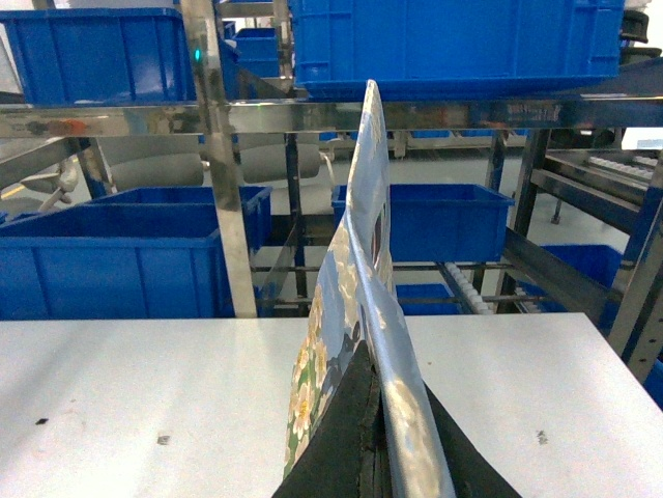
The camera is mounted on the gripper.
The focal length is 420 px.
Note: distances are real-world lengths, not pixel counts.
Distance (the point at (320, 367), the point at (327, 380)): 1.0 centimetres
the point at (421, 258) depth beyond the point at (327, 380): 97.6 centimetres
range to the point at (286, 255): 114.8 centimetres
depth of the point at (580, 321): 69.1 centimetres
